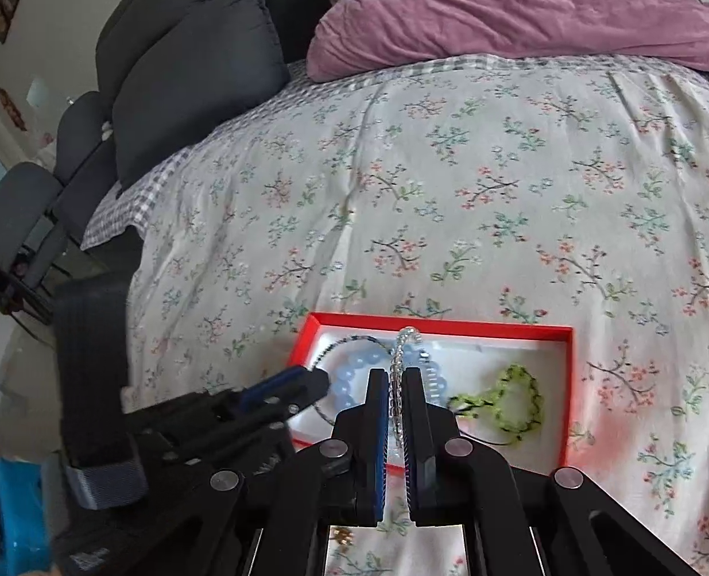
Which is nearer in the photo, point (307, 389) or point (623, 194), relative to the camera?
point (307, 389)

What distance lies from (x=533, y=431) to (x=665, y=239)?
201 millimetres

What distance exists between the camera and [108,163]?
102.4cm

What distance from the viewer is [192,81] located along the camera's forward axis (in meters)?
0.68

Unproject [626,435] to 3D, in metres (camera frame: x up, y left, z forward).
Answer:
(-0.094, -0.166, 0.158)

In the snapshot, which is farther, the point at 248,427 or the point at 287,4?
the point at 287,4

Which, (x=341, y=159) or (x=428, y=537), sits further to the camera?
(x=341, y=159)

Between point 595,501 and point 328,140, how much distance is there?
458mm

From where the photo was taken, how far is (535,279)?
0.807ft

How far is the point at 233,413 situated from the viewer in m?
0.17

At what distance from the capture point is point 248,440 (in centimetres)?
13.9

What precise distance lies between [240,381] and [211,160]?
0.46m

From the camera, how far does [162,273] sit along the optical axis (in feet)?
1.71

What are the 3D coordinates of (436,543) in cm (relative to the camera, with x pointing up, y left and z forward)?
(-16.1, -4.6, 17.6)

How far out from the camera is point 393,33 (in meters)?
0.47

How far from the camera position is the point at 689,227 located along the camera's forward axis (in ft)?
0.64

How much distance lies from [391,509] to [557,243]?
0.24m

